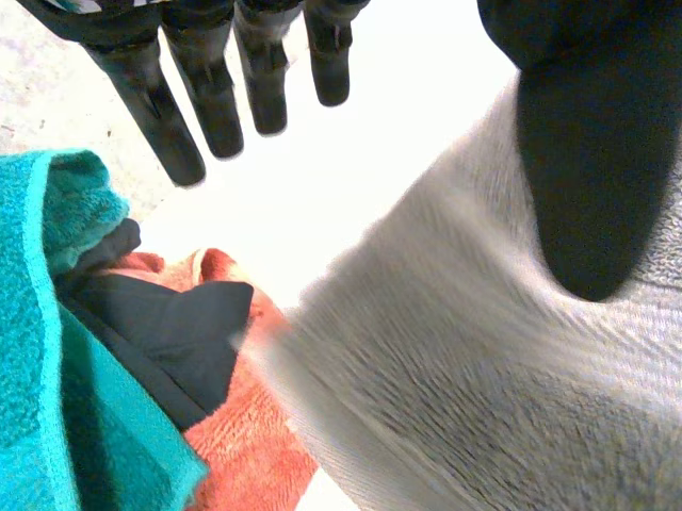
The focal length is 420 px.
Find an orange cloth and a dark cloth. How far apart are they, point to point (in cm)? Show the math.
Orange cloth: at (261, 467), depth ≈ 15.9 cm
Dark cloth: at (168, 335), depth ≈ 20.7 cm
Gap across the image ≈ 6.9 cm
Depth gap = 20.7 - 15.9 = 4.8 cm
Straight-line distance = √(gap across the image² + depth gap²) = √(6.9² + 4.8²) = 8.4 cm
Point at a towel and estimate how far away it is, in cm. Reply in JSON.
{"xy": [88, 444], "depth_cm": 16.7}
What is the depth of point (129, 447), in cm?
16.4
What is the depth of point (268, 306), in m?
0.22
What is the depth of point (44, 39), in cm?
44.9
